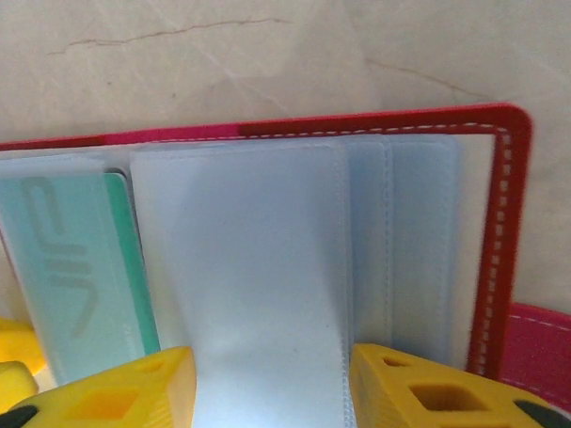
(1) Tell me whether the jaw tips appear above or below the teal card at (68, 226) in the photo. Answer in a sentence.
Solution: In the photo, the jaw tips are below the teal card at (68, 226).
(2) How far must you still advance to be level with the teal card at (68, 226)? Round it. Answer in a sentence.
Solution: Along the tool axis, the teal card at (68, 226) sits beyond the tool tip by 3 centimetres.
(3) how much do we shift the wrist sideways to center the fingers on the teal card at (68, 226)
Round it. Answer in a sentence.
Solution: To line the gripper up with the teal card at (68, 226), it needs to move 6 centimetres to the left.
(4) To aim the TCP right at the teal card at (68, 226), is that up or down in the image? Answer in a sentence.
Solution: For the jaws to point directly at the teal card at (68, 226), the camera frame direction is up.
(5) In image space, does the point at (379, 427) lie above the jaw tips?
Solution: No.
